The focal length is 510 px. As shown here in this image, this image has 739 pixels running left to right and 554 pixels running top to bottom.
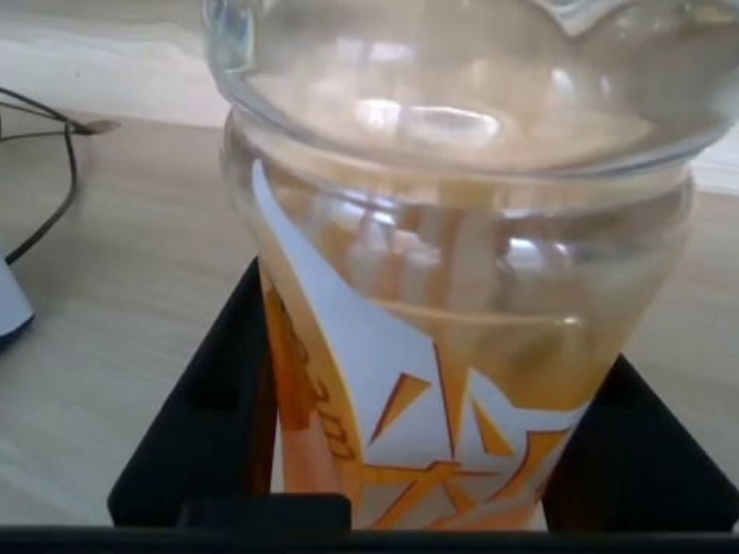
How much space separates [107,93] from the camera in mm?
550

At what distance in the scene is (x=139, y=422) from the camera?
23.7 centimetres

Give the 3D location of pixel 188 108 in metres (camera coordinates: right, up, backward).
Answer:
(-0.190, 0.177, -0.519)

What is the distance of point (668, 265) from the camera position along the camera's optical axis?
0.32m

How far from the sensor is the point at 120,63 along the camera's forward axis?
52.2 centimetres

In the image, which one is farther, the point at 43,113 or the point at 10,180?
the point at 43,113

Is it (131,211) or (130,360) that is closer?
(130,360)

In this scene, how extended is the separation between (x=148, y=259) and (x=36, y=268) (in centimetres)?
7.7

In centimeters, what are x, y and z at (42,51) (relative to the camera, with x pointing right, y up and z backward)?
(-37.1, 25.6, -55.3)

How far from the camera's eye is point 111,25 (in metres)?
0.50

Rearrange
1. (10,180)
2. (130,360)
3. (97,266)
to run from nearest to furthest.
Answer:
(130,360)
(97,266)
(10,180)

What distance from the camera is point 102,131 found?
0.53 m

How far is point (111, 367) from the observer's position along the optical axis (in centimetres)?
26.4

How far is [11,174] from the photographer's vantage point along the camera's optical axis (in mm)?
453

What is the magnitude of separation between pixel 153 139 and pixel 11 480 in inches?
14.77

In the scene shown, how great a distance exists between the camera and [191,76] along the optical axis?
49.7 cm

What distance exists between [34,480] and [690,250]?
1.302 ft

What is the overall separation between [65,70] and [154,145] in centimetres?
17.8

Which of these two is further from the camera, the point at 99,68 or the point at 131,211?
the point at 99,68

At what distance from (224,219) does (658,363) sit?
29.6 centimetres

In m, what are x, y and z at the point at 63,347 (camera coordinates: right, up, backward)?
(-0.172, -0.040, -0.276)

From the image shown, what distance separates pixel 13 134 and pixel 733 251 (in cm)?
67.2

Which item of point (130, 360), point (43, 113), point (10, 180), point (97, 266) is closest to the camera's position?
point (130, 360)
